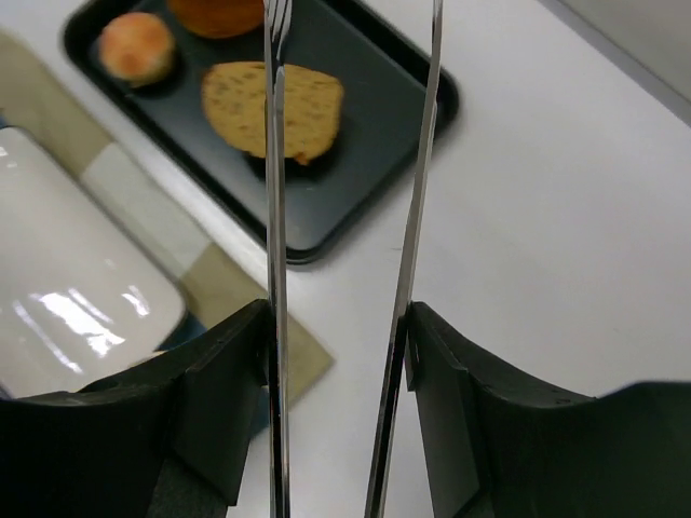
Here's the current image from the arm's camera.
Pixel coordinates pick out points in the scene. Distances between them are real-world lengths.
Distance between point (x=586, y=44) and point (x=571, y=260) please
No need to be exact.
~229mm.

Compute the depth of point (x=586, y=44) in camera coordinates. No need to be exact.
~433mm.

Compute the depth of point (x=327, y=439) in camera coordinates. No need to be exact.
~364mm.

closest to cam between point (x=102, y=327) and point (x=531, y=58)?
Point (x=102, y=327).

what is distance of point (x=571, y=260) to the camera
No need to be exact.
~394mm.

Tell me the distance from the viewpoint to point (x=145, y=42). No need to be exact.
~386mm.

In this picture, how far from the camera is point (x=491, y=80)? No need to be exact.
~424mm.

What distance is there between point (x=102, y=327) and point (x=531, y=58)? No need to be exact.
~481mm.

